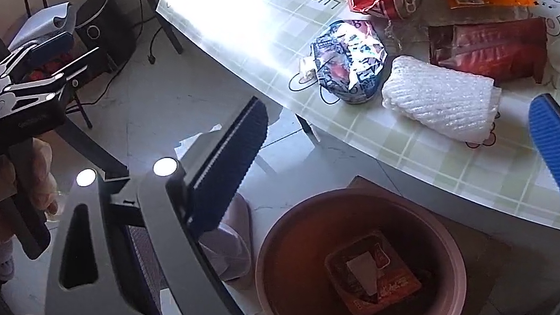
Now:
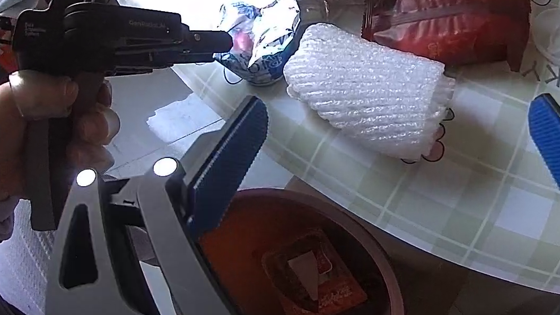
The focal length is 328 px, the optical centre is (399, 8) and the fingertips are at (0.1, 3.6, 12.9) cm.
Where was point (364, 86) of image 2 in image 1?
[446, 95]
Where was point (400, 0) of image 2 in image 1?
[456, 37]
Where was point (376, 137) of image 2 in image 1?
[457, 127]
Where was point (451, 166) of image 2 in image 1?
[502, 147]
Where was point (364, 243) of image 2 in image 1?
[430, 224]
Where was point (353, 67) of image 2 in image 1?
[436, 83]
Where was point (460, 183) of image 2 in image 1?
[509, 157]
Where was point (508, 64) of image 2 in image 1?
[534, 79]
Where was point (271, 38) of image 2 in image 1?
[363, 68]
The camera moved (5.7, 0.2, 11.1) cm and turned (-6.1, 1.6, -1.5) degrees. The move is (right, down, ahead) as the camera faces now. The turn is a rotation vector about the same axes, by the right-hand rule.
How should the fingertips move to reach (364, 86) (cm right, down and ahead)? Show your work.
Same point in image 1: (446, 95)
Lens distortion: small
With the camera's turn undone = (446, 95) rotated by (6.1, -1.6, 1.5) degrees = (434, 59)
Disparity in x = 434 - 364 = 70 px
Pixels from centre = 434 - 399 = 35 px
Depth = (focal length * move right - pixels from centre * move ahead) / disparity = (328 * 5.7 - 35 * 11.1) / 70 = (1869.6 - 388.5) / 70 = 1481.1 / 70 = 21.2 cm
Right of the camera: about -2.3 cm
Down from the camera: about 5.2 cm
From the fingertips = (right, down, depth) - fingertips = (-2.3, 5.2, 21.2) - (0.1, 3.6, 12.9) = (-2.4, 1.6, 8.3) cm
Between the fingers? no
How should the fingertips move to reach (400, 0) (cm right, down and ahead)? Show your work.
Same point in image 1: (456, 37)
Lens distortion: small
With the camera's turn undone = (456, 37) rotated by (6.1, -1.6, 1.5) degrees = (446, 3)
Disparity in x = 446 - 400 = 46 px
Pixels from centre = 446 - 399 = 47 px
Depth = (focal length * move right - pixels from centre * move ahead) / disparity = (328 * 5.7 - 47 * 11.1) / 46 = (1869.6 - 521.7) / 46 = 1347.9 / 46 = 29.3 cm
Right of the camera = (x - centre x) * depth / focal length = (400 - 399) * 29.3 / 328 = 0.1 cm
Down from the camera = (y - centre y) * depth / focal length = (0 - 8) * 29.3 / 328 = -0.7 cm
From the fingertips = (right, down, depth) - fingertips = (0.1, -0.7, 29.3) - (0.1, 3.6, 12.9) = (0.0, -4.3, 16.4) cm
Between the fingers? no
